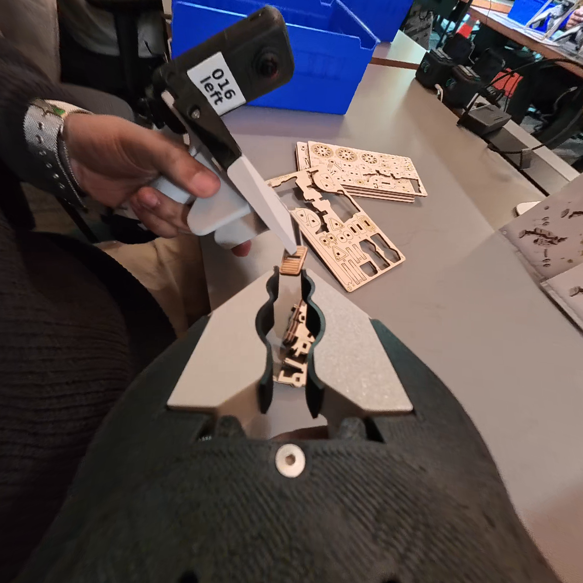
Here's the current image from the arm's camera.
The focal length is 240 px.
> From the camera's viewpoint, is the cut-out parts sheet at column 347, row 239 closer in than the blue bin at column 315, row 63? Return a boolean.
true
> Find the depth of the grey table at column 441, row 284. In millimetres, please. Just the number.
275
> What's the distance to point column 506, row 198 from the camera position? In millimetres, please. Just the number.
399
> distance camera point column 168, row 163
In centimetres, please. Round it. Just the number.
15
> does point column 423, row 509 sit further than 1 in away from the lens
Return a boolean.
true
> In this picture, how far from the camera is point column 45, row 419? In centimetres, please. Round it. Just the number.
12
